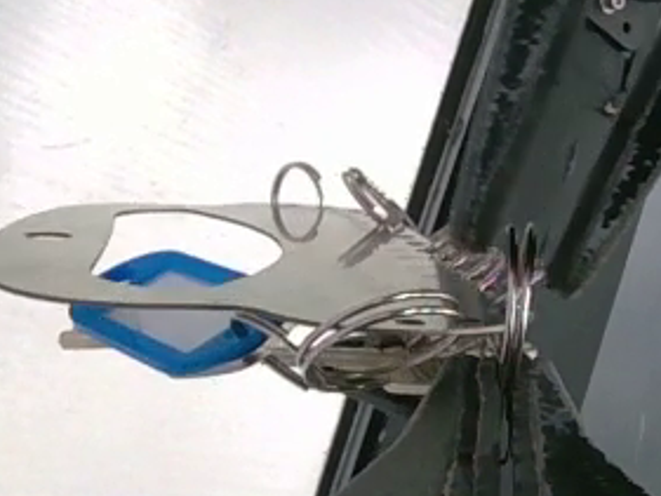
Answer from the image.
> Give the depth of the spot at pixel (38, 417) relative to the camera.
Roughly 36.6 cm.
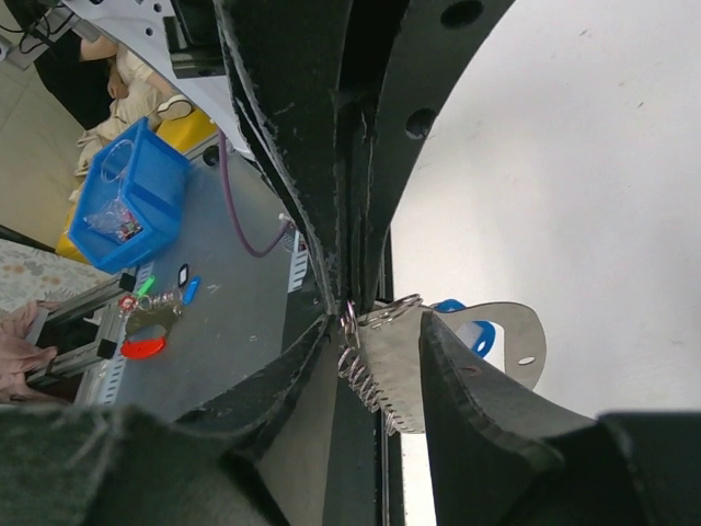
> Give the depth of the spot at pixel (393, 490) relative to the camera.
Roughly 39.4 cm.
